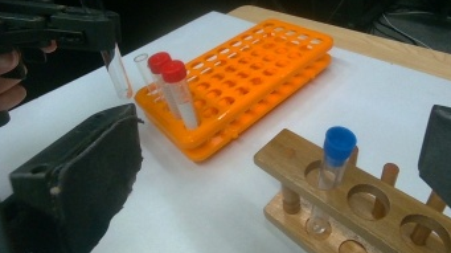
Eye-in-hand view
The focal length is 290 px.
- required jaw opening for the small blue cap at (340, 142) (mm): 14
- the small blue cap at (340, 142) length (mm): 21
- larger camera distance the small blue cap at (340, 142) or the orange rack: orange rack
